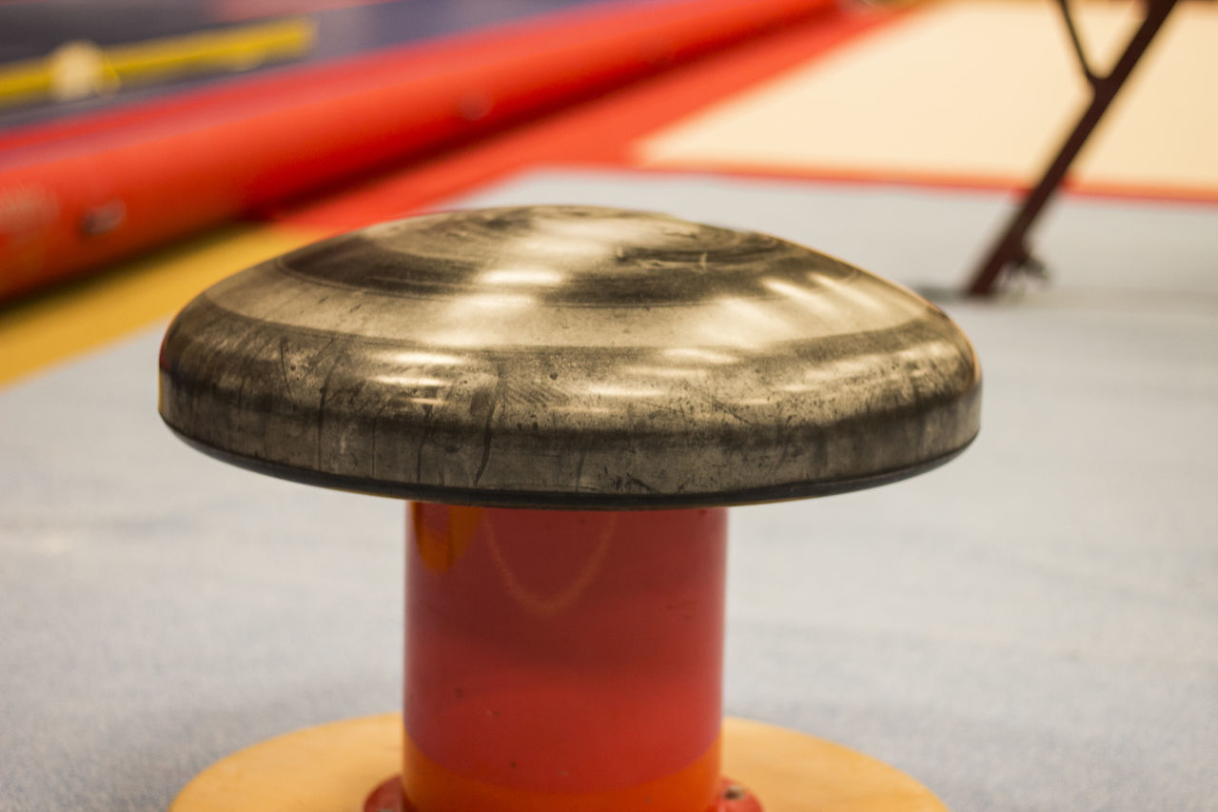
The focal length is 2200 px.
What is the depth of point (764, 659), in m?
2.049
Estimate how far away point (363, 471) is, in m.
1.298
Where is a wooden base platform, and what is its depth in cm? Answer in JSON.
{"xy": [377, 756], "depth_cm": 172.6}
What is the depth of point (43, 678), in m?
1.938
